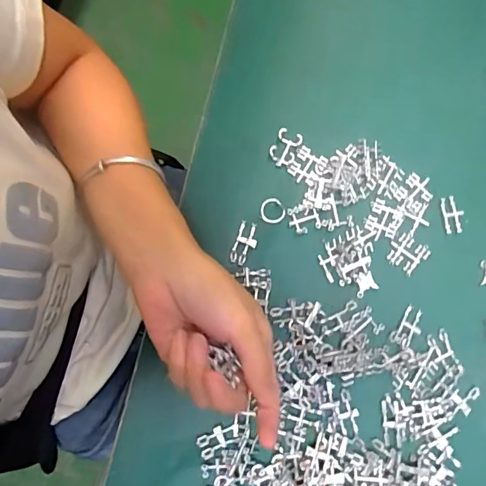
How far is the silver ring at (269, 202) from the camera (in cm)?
35.8
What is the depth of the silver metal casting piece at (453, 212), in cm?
35.6
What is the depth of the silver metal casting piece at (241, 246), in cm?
35.3
